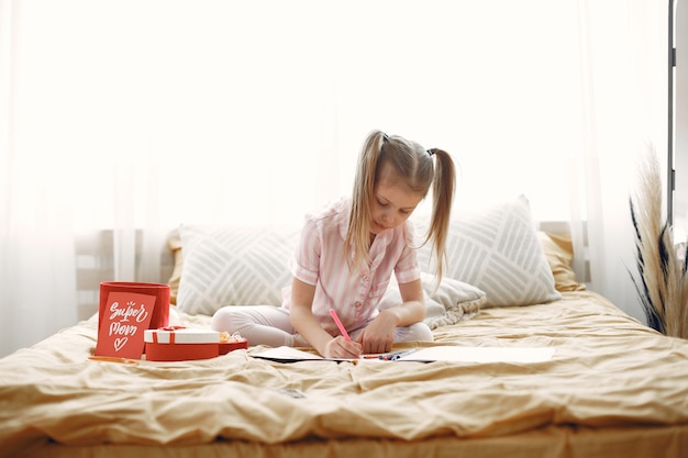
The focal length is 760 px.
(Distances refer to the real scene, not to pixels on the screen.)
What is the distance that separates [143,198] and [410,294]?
121cm

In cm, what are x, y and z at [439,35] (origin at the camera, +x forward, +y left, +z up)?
(277, -34, 70)

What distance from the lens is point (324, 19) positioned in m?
2.73

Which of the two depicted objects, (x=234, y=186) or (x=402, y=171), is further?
(x=234, y=186)

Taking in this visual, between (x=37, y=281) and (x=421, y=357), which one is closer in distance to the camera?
(x=421, y=357)

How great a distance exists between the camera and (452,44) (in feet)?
9.07

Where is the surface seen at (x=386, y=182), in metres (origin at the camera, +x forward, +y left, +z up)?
(1.66, -0.09, 0.10)

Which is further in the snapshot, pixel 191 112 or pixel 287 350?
pixel 191 112

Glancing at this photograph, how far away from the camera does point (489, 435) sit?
3.15 ft

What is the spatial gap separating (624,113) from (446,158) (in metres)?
1.20

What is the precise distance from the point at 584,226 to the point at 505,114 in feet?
1.62

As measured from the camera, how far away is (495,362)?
1282mm

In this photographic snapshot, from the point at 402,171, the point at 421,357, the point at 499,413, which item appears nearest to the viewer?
the point at 499,413

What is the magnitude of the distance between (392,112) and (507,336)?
1214mm

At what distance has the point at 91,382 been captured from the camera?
1.16m

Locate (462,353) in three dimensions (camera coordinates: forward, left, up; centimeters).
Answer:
(145, -22, -24)

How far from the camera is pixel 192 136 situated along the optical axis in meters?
2.71

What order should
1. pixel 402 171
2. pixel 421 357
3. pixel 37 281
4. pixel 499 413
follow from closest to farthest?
pixel 499 413 < pixel 421 357 < pixel 402 171 < pixel 37 281

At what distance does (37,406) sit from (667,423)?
830 millimetres

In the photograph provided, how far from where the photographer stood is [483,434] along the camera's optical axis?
3.14 feet

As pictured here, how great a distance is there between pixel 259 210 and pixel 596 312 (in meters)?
1.23

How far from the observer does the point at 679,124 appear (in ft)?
8.10

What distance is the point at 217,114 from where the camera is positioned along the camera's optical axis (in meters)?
2.71
